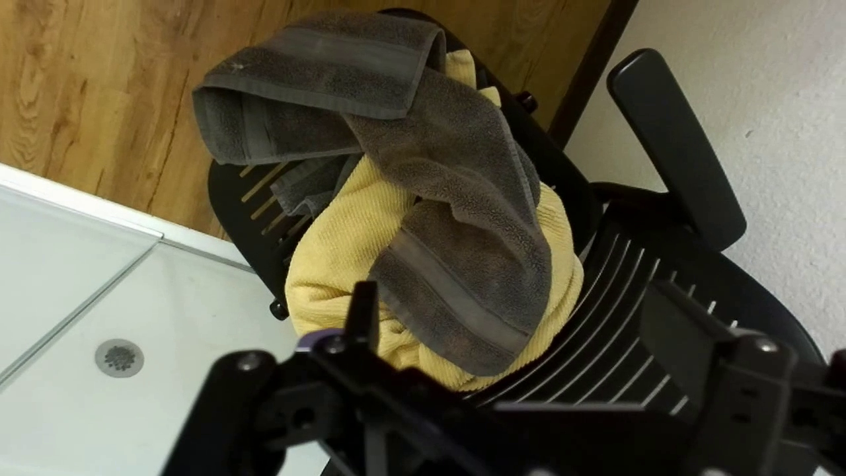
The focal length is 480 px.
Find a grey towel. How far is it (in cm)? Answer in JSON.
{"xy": [462, 268], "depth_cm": 60.7}
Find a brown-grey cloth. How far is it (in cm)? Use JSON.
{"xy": [330, 93], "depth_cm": 59.8}
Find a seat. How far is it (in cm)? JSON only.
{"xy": [659, 235], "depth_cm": 55.0}
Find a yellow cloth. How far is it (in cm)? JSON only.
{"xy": [353, 229], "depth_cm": 64.8}
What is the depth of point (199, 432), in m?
0.087
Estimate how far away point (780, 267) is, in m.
0.528
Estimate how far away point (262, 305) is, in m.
1.082
